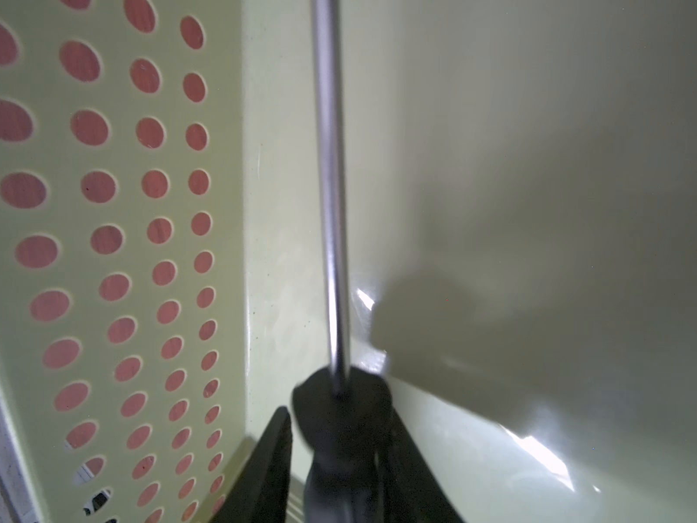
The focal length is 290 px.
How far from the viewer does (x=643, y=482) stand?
7.8 centimetres

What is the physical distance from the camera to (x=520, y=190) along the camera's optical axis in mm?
74

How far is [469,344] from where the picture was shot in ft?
0.294

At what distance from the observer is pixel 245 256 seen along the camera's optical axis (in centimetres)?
12.7

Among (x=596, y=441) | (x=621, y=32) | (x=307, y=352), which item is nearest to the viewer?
(x=621, y=32)

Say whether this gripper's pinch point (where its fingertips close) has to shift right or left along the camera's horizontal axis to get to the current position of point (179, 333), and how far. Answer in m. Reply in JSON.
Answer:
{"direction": "left", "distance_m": 0.066}

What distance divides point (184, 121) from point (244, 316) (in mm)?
79

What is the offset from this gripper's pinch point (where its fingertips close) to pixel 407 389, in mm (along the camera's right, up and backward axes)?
(23, 8, -8)

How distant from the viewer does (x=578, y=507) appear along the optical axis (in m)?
0.087

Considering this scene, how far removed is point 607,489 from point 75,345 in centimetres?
15.8

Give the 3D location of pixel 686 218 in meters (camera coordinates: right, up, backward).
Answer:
(0.069, 0.008, -0.062)

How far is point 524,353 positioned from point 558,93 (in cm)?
6.1

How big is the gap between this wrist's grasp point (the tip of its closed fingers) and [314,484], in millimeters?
25

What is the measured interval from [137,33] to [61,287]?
0.234 ft

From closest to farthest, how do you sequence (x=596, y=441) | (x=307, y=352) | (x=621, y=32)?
(x=621, y=32) → (x=596, y=441) → (x=307, y=352)

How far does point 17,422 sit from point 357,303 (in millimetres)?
104

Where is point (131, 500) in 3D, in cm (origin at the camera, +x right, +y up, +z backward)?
(-8.7, -8.9, -11.5)

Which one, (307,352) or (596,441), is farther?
(307,352)

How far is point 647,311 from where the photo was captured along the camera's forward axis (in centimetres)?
6.9

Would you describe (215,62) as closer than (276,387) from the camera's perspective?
Yes

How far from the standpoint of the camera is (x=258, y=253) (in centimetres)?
12.2

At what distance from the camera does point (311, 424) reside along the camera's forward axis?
0.072 m

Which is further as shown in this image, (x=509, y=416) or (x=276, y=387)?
(x=276, y=387)

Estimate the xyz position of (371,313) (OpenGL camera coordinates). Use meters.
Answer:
(0.008, -0.017, -0.103)

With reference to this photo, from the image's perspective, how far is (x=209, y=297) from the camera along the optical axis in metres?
0.123

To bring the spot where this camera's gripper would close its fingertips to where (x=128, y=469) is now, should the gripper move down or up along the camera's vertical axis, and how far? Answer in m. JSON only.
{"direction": "down", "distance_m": 0.025}

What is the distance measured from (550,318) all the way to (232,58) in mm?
127
